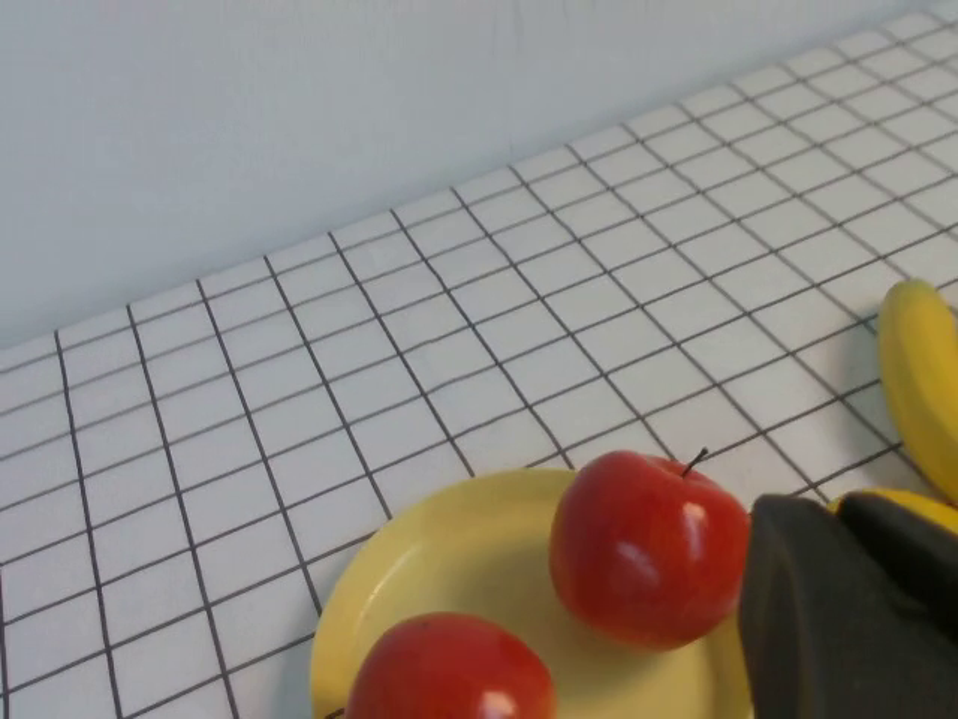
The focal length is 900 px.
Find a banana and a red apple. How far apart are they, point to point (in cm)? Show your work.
Banana: pixel (916, 322), depth ~ 45.5 cm
Red apple: pixel (650, 538), depth ~ 33.3 cm
Difference in the image plane ~ 17.8 cm
Depth difference = 45.5 - 33.3 = 12.2 cm
Total distance = sqrt(difference in the image plane**2 + depth difference**2) = sqrt(17.8**2 + 12.2**2) = 21.6 cm
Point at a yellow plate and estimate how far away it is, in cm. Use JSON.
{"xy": [467, 550], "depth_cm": 43.6}
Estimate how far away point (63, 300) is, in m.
0.598
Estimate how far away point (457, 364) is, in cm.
53.1
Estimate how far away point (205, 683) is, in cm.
41.0
